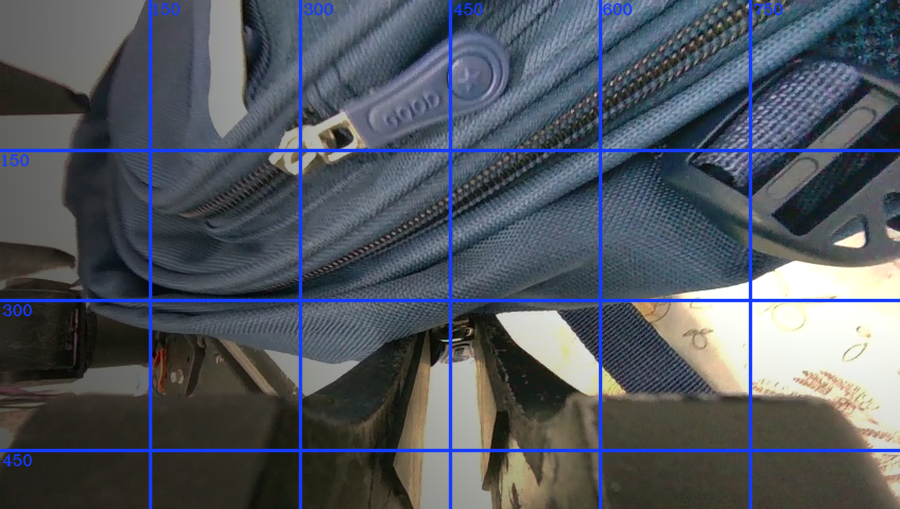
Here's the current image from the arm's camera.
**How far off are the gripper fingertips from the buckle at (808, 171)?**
Looks like 4 in.

